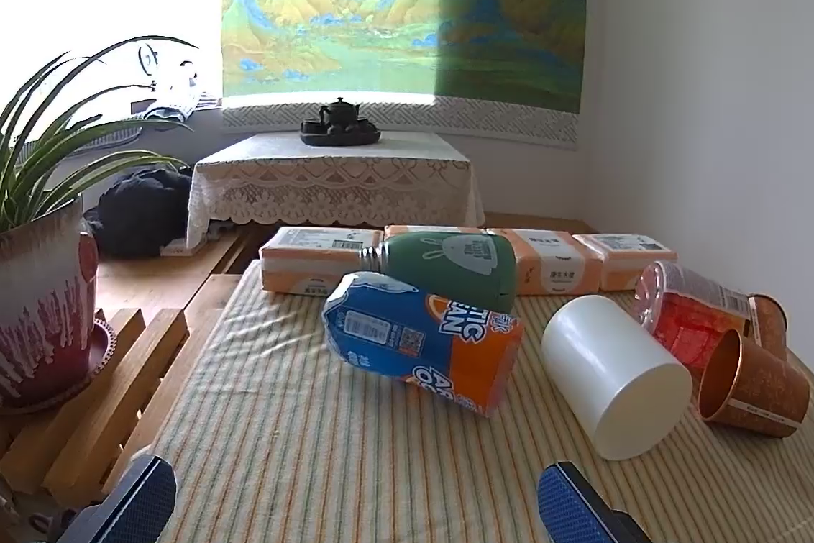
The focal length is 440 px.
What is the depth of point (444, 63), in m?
1.444
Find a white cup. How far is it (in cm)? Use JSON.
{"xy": [613, 376], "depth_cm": 21.1}
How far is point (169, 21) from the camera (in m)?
1.389
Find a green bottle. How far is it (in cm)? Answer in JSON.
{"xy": [449, 266], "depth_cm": 32.3}
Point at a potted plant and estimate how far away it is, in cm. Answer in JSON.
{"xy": [10, 298], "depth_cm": 22.3}
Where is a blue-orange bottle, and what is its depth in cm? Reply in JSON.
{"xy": [420, 337], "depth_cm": 26.0}
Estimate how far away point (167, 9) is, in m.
1.360
